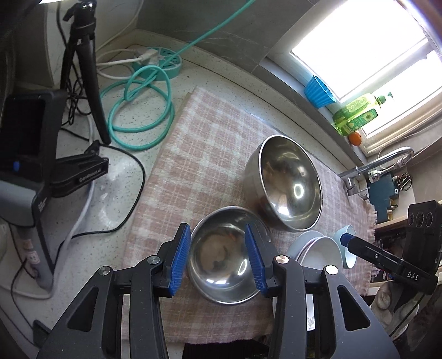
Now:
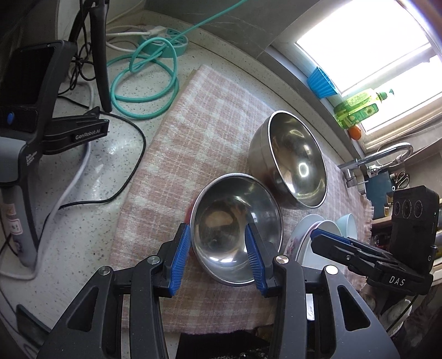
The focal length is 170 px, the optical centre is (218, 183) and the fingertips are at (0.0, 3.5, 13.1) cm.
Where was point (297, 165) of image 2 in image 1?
[292, 186]
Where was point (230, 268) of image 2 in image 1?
[226, 289]
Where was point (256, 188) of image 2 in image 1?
[248, 217]
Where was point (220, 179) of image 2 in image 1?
[214, 213]
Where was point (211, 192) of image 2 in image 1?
[207, 224]
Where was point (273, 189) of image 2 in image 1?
[264, 217]
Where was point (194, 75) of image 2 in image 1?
[188, 101]
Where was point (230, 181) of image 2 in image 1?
[223, 212]
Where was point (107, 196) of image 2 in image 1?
[114, 226]
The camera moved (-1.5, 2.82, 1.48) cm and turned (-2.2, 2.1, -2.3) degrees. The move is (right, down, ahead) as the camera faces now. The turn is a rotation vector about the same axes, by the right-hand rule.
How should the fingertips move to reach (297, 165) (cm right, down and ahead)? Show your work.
In image 1: (292, 186)
Lens distortion: too large to triangulate
Estimated depth ≈ 25.6 cm
Right of the camera ≈ 13.0 cm
Down from the camera ≈ -3.0 cm
From the fingertips = (right, down, depth) - fingertips = (13.0, -3.0, 25.6) - (0.0, 3.5, 13.1) = (13.0, -6.5, 12.5) cm
Would the fingertips close on that exact spot? no
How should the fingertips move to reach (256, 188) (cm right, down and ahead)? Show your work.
In image 1: (248, 217)
Lens distortion: small
With the camera's turn undone = (248, 217) rotated by (2.2, -2.1, 2.3) degrees = (240, 211)
Disparity in y = 211 - 188 = 23 px
Pixels from centre = 211 - 183 = 28 px
Depth = (focal length × move down - pixels from centre × move ahead) / disparity = (170 × 2.82 - 28 × 1.48) / 23 = (479.4 - 41.44) / 23 = 437.96 / 23 = 19.0 cm
Right of the camera = (x - centre x) × depth / focal length = (256 - 218) × 19.0 / 170 = 4.2 cm
Down from the camera = (y - centre y) × depth / focal length = (188 - 183) × 19.0 / 170 = 0.6 cm
From the fingertips = (right, down, depth) - fingertips = (4.2, 0.6, 19.0) - (0.0, 3.5, 13.1) = (4.2, -2.9, 5.9) cm
Would the fingertips close on that exact spot? no
